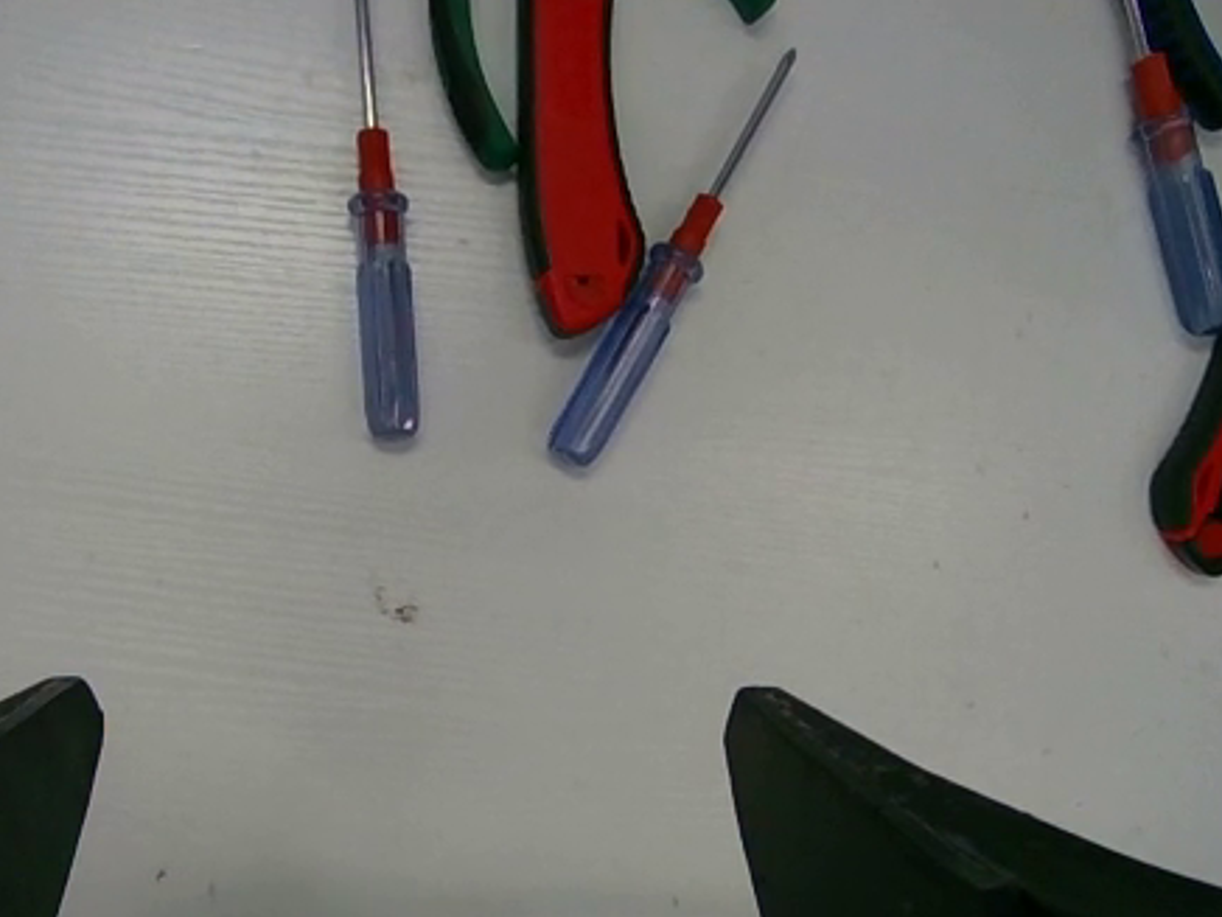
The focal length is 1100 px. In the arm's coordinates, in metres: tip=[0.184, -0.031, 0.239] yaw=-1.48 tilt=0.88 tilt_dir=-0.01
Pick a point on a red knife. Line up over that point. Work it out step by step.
Red knife: pixel (570, 116)
Spot straight below the gripper: (357, 621)
Gap right in the picture ≈ 0.068 m
Gap up in the picture ≈ 0.167 m
Picture right, in the arm's axes = (cos(yaw), sin(yaw)) = (cos(-1.48), sin(-1.48)) = (0.091, -0.996)
Picture up, in the arm's axes = (-sin(yaw), cos(yaw)) = (0.996, 0.091)
Move = gap right * picture right + gap up * picture up = 0.068 * (0.091, -0.996) + 0.167 * (0.996, 0.091) = (0.173, -0.053) m
Target = tip + move = (0.184, -0.031) + (0.173, -0.053) = (0.357, -0.084) m
Length of the move = sqrt(0.173^2 + (-0.053)^2) = 0.181 m
Lined up before the move (within 0.02 m)? 0.181 >= 0.02, so no
